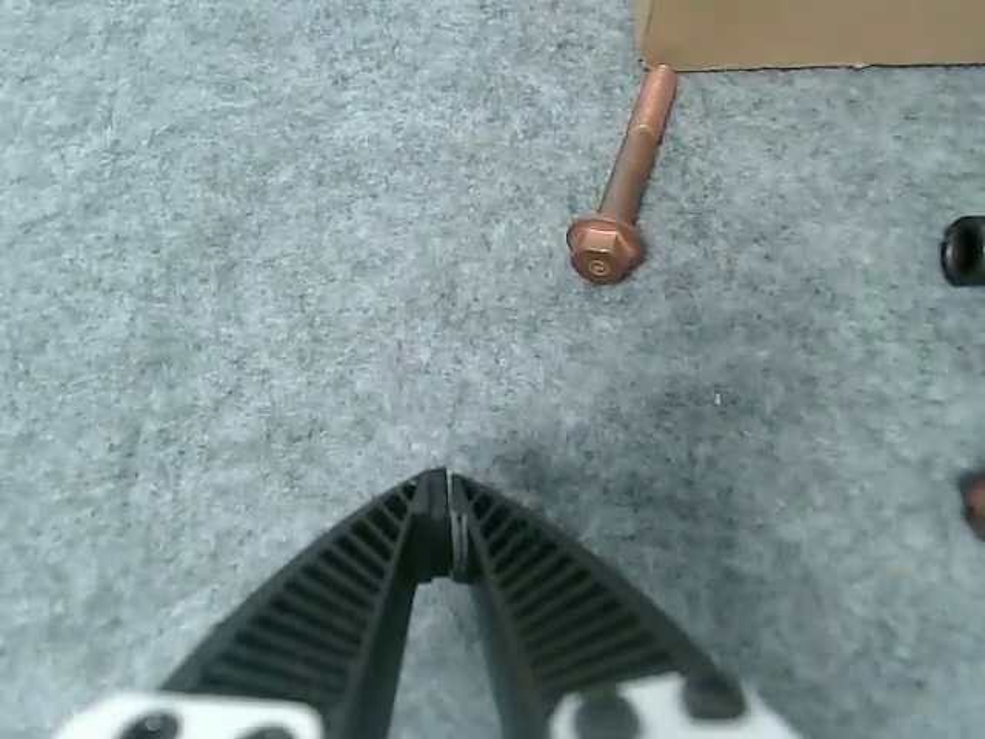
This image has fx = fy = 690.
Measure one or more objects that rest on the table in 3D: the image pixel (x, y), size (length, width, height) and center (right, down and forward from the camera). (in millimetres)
- copper flange bolt: [605, 245]; [75, 19, 17]; [41, -57, 195] mm

